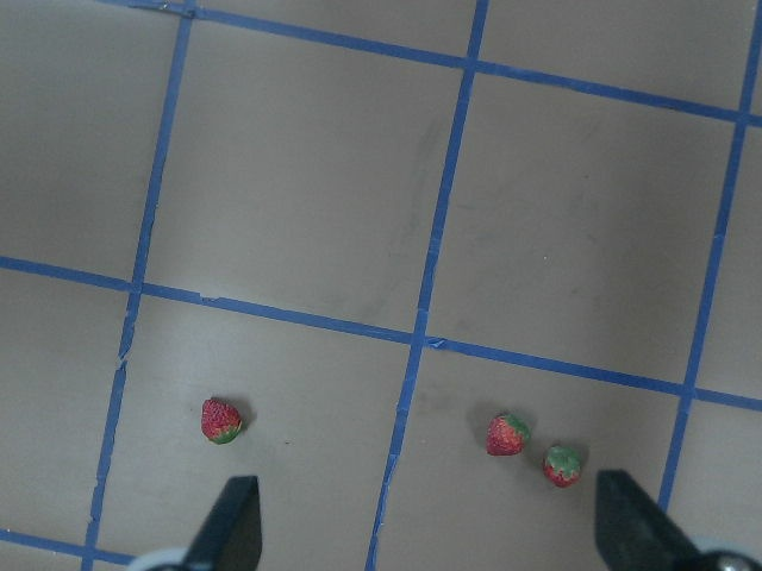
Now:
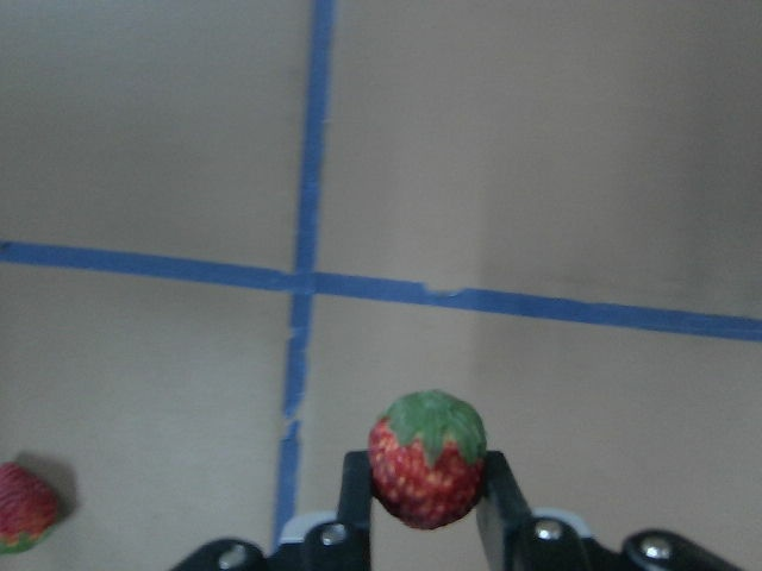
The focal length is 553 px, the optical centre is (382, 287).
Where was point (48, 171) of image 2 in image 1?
[5, 216]
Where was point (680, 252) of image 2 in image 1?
[330, 289]
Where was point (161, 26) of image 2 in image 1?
[73, 148]
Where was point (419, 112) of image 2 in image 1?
[203, 205]
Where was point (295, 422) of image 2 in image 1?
[125, 361]
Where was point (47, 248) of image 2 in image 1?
[0, 256]
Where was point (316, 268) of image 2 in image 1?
[143, 280]
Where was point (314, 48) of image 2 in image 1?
[152, 167]
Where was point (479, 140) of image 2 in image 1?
[232, 223]
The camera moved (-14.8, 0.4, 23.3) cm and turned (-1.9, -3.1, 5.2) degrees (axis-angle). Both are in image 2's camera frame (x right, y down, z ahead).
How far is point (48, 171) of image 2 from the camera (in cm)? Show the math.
Same point in image 1: (5, 216)
Lens distortion: small
Without the rotation = (5, 216) rotated by (1.9, 3.1, -5.2) degrees = (41, 232)
Disparity in y = 232 − 171 = 61 px
Pixels from centre = 232 − 287 = -55 px
Depth = (focal length × move down − pixels from centre × move ahead) ÷ disparity = (553 × 0.4 − (-55) × 23.3) ÷ 61 = (221.2 − (-1281.5)) ÷ 61 = 1502.7 ÷ 61 = 24.6 cm
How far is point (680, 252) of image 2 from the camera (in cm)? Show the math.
Same point in image 1: (330, 289)
Lens distortion: small
Without the rotation = (330, 289) rotated by (1.9, 3.1, -5.2) degrees = (360, 274)
Disparity in x = 360 − 680 = -320 px
Pixels from centre = 360 − 382 = -22 px
Depth = (focal length × move right − pixels from centre × move ahead) ÷ disparity = (553 × (-14.8) − (-22) × 23.3) ÷ (-320) = (-8184.4 − (-512.6)) ÷ (-320) = -7671.8 ÷ (-320) = 24.0 cm
